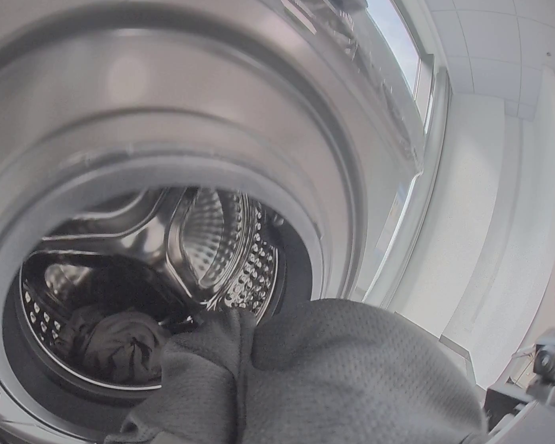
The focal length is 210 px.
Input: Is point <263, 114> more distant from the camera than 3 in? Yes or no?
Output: yes
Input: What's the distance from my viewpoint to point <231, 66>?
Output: 3.9 in
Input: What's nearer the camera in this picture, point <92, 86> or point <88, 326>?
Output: point <92, 86>
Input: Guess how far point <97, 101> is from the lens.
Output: 2.6 in
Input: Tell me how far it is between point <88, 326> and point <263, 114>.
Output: 15.3 in
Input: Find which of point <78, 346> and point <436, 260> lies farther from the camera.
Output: point <436, 260>
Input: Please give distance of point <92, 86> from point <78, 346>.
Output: 14.4 in
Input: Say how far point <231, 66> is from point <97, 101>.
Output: 2.8 in
